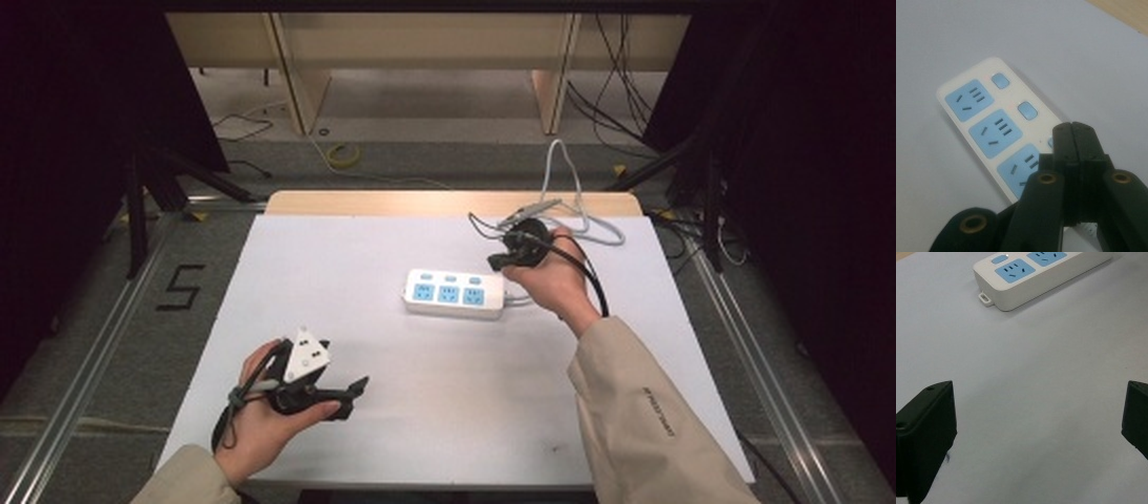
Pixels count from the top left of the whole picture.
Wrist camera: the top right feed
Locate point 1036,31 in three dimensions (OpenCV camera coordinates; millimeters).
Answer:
(18, -117, 279)

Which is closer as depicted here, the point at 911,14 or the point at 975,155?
the point at 975,155

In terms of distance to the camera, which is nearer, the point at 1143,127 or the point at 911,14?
the point at 1143,127

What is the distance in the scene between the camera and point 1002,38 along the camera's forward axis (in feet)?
0.91

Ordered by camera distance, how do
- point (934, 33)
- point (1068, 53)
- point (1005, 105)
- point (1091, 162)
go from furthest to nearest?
point (934, 33), point (1068, 53), point (1005, 105), point (1091, 162)

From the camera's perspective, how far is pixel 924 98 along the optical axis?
0.826 ft

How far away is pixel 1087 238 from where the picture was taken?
175 millimetres

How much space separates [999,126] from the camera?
0.638ft

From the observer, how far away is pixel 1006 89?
0.21 meters

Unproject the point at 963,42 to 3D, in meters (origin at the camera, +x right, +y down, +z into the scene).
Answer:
(-0.068, -0.099, 0.282)

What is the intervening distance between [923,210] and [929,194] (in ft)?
0.04

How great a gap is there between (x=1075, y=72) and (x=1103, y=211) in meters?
0.20

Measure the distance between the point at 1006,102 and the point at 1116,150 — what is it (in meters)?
0.11

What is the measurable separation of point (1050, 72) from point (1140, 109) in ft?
0.33

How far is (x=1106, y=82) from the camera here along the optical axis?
0.773 feet

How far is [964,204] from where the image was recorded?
0.654 ft

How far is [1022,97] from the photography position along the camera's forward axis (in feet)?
0.67
